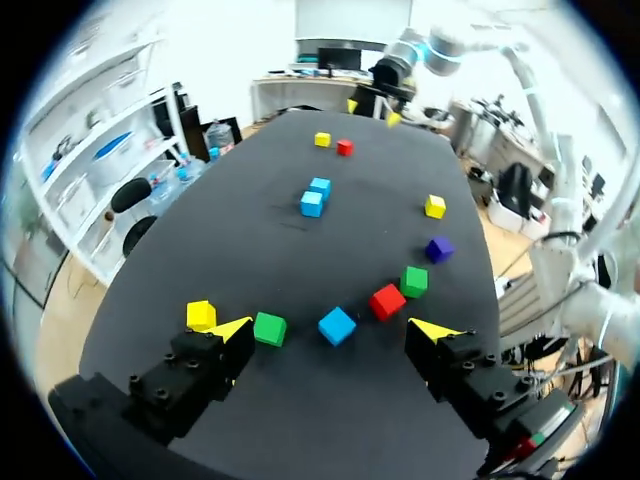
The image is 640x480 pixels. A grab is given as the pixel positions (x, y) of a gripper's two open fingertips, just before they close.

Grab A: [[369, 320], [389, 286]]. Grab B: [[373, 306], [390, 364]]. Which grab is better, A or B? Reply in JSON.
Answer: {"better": "A", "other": "finger_hits_object"}

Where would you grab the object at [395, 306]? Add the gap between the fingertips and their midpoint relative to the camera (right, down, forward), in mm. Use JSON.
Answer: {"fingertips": [[371, 286], [401, 325]], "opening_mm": 65, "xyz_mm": [72, 78, 255]}

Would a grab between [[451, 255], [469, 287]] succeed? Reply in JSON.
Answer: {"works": false, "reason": "finger_hits_object"}

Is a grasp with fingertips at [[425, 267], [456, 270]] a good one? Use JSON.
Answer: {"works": false, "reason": "slips"}

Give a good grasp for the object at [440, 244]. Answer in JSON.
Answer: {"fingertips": [[425, 241], [449, 266]]}

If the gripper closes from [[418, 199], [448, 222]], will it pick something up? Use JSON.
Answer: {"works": true}

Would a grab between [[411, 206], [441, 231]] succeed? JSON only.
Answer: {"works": false, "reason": "misses"}

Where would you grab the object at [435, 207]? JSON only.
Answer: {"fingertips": [[421, 207], [444, 213]]}

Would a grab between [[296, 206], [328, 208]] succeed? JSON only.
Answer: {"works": true}

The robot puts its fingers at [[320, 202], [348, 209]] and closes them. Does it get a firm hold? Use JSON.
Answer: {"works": false, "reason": "finger_hits_object"}

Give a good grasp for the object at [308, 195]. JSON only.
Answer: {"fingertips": [[298, 205], [327, 210]]}

